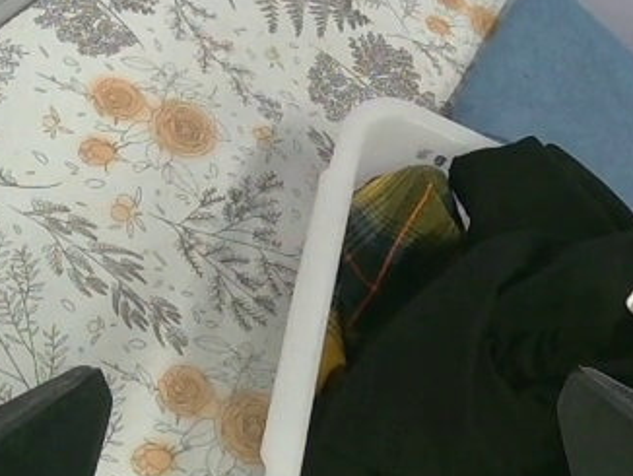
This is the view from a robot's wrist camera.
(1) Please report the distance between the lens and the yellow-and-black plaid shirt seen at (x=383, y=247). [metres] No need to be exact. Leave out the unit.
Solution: 0.35
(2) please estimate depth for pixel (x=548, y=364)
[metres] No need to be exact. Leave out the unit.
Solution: 0.30
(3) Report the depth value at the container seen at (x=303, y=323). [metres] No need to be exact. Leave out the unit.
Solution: 0.31
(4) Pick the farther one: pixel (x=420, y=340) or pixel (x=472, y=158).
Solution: pixel (x=472, y=158)
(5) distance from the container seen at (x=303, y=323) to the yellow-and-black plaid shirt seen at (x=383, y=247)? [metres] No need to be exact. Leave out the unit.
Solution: 0.06
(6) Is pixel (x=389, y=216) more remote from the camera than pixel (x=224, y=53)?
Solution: no
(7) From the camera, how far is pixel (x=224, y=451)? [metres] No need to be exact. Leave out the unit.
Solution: 0.38
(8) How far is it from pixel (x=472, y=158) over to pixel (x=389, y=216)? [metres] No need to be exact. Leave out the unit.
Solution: 0.06
